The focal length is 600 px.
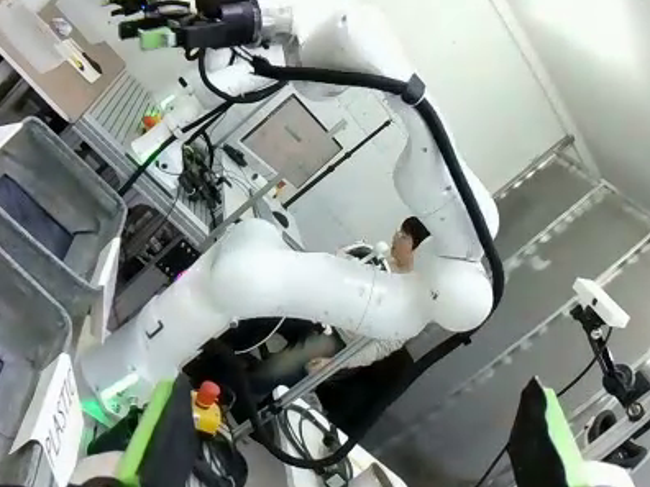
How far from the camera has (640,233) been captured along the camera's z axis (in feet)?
11.139

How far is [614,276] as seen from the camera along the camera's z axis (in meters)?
3.297

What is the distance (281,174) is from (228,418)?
1.963 meters

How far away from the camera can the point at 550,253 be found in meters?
3.806

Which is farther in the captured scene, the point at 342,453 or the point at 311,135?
the point at 311,135

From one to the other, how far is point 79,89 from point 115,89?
376mm

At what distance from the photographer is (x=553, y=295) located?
3.536 m

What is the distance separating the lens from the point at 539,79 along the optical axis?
13.477ft

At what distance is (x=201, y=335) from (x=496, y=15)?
364.0 cm

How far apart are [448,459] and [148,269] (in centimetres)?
206.8

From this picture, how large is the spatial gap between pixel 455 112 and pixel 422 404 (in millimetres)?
2014

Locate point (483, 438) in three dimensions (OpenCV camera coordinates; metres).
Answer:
(0.898, 1.096, 3.161)

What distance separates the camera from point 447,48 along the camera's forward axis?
3.839m

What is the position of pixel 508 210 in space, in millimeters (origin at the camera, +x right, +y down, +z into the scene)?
(1389, -251, 4380)

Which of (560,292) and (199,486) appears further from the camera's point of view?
(560,292)

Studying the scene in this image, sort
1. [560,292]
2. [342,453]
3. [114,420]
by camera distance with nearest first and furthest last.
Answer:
[114,420] < [342,453] < [560,292]

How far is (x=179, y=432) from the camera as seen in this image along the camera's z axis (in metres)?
0.127

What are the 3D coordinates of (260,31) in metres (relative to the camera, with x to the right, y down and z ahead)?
(-0.085, -0.281, 0.754)

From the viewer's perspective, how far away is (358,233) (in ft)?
13.903

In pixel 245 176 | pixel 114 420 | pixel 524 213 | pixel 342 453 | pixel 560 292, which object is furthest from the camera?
pixel 524 213

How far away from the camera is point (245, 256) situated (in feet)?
2.858

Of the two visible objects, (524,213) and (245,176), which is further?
(524,213)

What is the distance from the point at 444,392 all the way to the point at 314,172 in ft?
5.207
